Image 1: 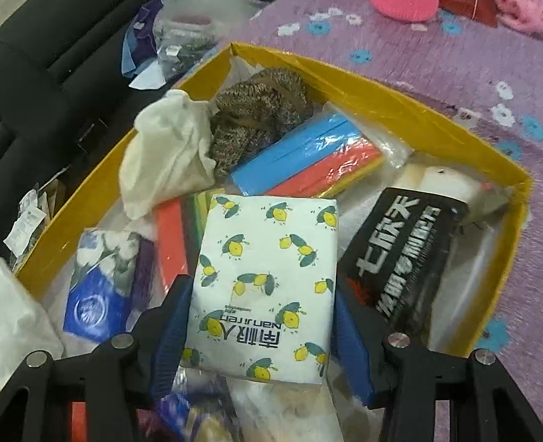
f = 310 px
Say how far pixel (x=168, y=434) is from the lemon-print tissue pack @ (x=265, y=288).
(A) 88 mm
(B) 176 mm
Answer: (A) 88 mm
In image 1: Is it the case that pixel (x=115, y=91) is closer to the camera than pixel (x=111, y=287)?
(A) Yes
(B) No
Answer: (B) No
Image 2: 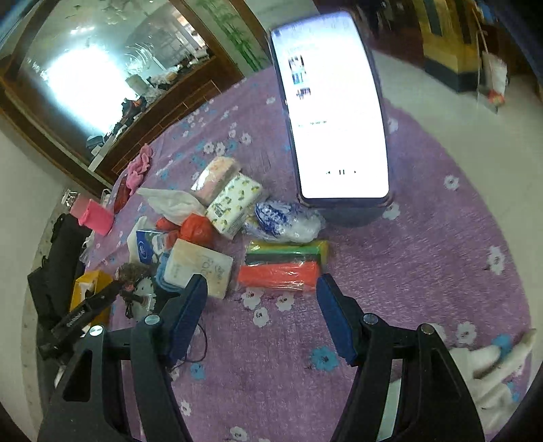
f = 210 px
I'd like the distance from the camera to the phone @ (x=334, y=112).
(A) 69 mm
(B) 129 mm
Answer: (B) 129 mm
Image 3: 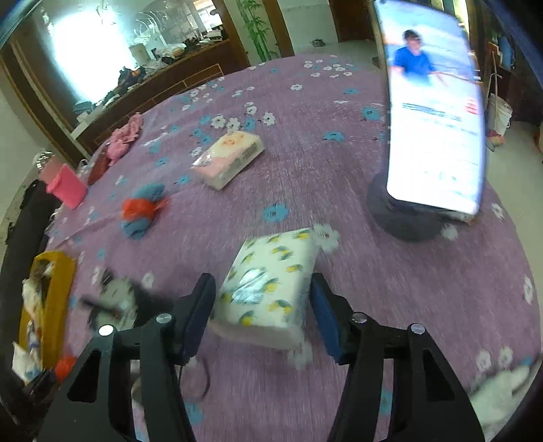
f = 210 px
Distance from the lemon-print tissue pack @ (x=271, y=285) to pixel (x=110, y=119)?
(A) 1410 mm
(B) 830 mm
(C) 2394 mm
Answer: (A) 1410 mm
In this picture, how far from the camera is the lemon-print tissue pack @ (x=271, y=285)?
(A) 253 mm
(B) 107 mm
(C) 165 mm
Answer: (B) 107 mm
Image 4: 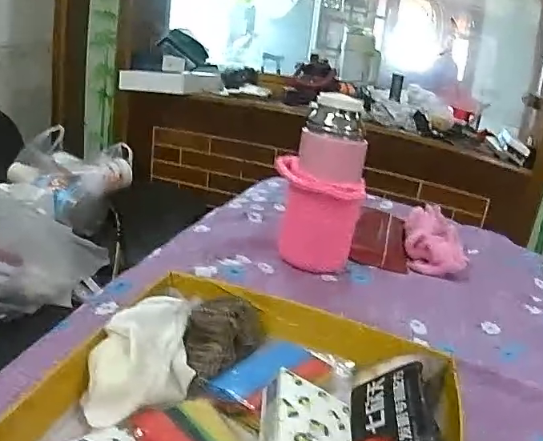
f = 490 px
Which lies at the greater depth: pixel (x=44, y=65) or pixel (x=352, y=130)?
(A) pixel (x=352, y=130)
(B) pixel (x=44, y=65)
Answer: (B) pixel (x=44, y=65)
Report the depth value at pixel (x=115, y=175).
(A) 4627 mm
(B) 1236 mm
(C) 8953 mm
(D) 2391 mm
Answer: (B) 1236 mm
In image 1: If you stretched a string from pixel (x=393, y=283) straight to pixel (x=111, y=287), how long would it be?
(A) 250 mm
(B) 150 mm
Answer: (B) 150 mm
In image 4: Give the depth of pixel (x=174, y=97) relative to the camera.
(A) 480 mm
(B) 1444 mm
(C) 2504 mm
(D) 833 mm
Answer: (B) 1444 mm
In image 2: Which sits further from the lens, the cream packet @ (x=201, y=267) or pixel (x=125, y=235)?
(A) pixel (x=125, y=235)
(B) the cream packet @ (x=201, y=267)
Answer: (A) pixel (x=125, y=235)
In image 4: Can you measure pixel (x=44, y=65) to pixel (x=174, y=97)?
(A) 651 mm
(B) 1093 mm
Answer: (A) 651 mm
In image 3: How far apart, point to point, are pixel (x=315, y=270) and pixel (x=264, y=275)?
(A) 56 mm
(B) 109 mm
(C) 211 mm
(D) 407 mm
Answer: (A) 56 mm
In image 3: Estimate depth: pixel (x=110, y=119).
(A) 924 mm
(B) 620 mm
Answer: (A) 924 mm
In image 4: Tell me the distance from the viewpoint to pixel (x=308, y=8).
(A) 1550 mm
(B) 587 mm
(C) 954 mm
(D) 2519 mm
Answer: (A) 1550 mm
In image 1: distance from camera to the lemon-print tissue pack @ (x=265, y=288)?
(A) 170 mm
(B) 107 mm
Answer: (B) 107 mm
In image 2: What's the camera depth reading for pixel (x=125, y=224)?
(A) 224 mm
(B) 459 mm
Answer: (B) 459 mm
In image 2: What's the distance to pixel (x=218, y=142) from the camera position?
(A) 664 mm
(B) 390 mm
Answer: (B) 390 mm
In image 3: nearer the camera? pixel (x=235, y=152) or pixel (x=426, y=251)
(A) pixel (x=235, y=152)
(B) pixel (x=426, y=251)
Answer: (B) pixel (x=426, y=251)
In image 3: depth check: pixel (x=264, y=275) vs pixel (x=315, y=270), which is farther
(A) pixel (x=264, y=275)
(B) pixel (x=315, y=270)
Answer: (B) pixel (x=315, y=270)
